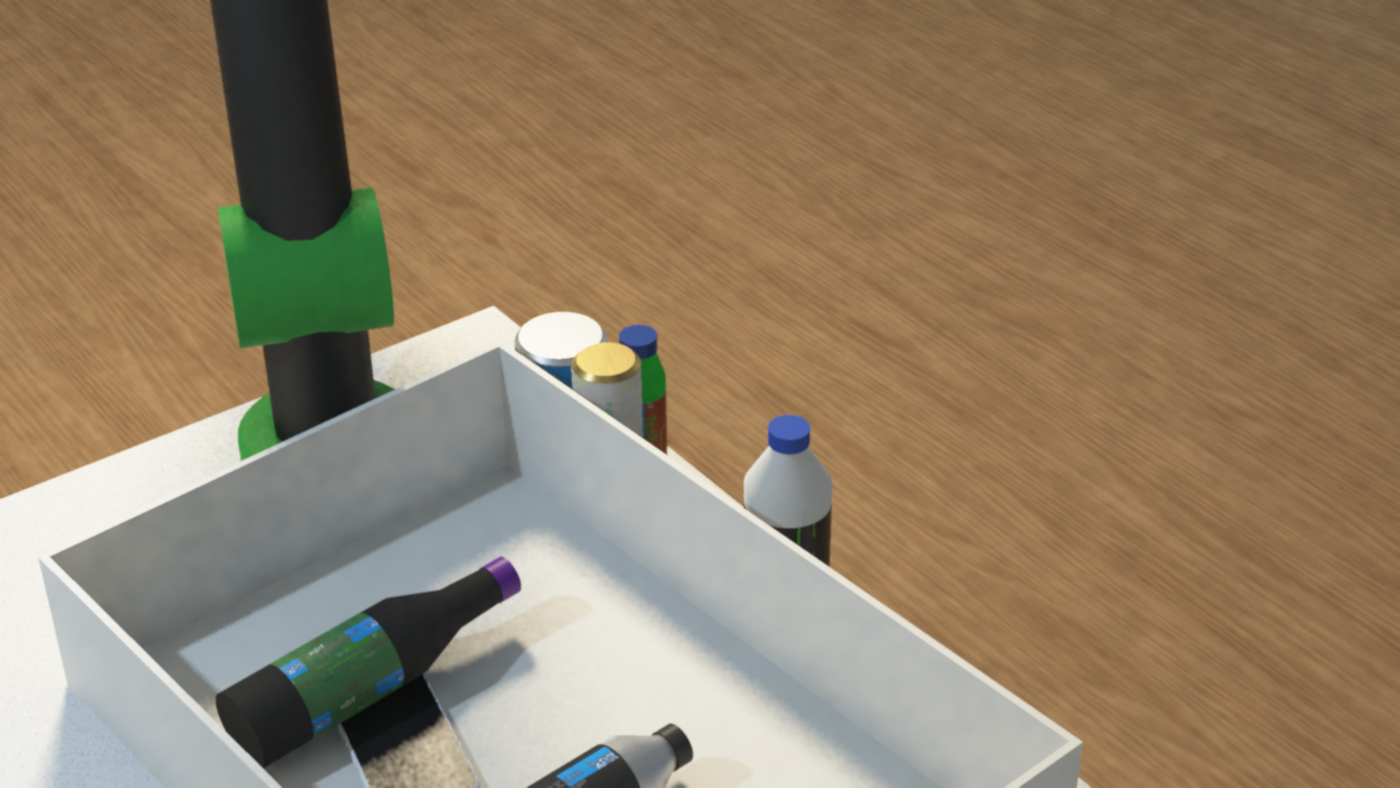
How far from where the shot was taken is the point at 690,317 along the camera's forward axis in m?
3.63

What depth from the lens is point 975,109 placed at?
4.20m

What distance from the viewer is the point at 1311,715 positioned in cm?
286.2

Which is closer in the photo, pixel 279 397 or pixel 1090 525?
pixel 279 397

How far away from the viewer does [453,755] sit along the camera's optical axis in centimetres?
154.3

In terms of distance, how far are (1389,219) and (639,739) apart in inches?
107.00

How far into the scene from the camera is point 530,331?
179.3 centimetres

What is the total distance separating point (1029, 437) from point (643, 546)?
173.1 cm

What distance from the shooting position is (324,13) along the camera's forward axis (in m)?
1.65

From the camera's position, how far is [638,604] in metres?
1.68

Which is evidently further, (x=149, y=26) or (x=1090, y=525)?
(x=149, y=26)

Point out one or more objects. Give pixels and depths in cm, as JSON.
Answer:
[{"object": "bottle", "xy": [355, 663], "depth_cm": 154.5}]

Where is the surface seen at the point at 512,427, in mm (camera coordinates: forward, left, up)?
(1794, 150, -27)

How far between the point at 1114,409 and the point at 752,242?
732 millimetres

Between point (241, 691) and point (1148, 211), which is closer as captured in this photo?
point (241, 691)

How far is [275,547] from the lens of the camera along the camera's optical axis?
1692mm

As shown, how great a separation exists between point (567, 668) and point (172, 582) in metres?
0.30

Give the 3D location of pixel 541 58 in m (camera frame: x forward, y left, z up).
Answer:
(4.383, 0.310, 0.656)
